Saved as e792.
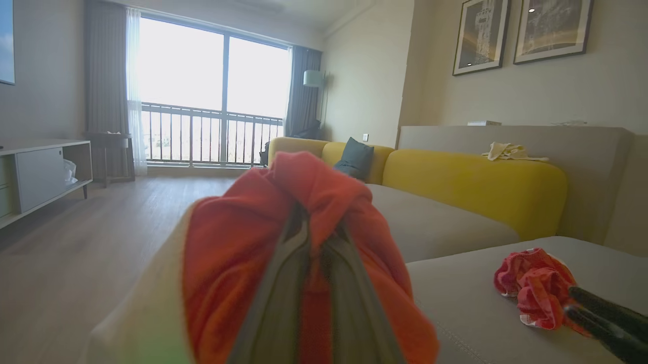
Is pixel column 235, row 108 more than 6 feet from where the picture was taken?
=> yes
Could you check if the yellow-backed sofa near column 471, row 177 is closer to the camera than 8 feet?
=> yes
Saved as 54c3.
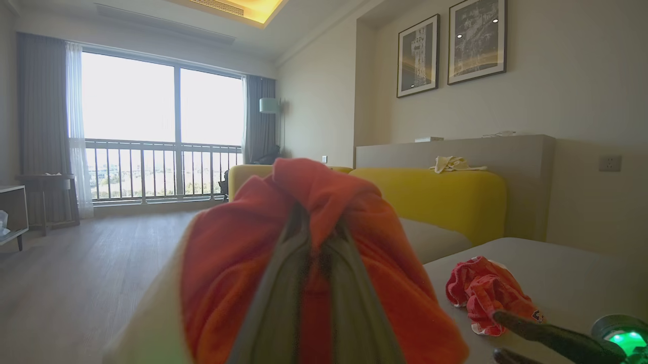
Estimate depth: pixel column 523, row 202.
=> 4.2 feet
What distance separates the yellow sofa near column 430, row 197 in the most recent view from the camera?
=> 4.7 feet
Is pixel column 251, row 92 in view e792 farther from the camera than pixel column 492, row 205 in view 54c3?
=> yes
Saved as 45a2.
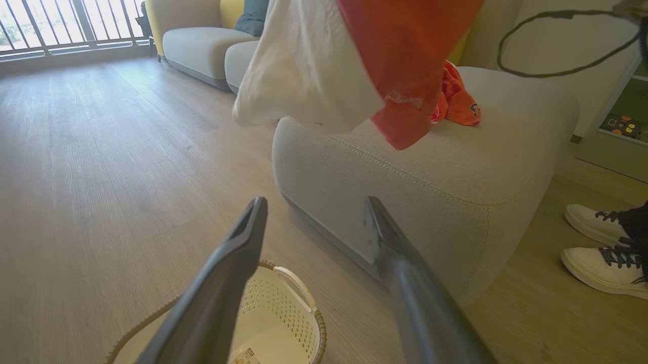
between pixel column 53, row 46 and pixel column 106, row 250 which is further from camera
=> pixel column 53, row 46
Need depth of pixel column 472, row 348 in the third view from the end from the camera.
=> 1.4 feet
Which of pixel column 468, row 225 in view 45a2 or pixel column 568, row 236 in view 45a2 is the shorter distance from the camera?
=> pixel column 468, row 225 in view 45a2
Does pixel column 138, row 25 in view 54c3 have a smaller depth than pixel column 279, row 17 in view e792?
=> yes
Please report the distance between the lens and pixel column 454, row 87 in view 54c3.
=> 6.3 feet
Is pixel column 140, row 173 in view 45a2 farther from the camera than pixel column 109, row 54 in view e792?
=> no
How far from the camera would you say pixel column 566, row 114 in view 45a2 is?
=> 2.2 feet
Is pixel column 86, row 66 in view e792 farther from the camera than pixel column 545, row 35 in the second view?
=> yes
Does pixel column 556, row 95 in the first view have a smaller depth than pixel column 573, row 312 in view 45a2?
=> no
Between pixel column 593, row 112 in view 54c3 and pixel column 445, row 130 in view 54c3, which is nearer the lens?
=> pixel column 593, row 112 in view 54c3
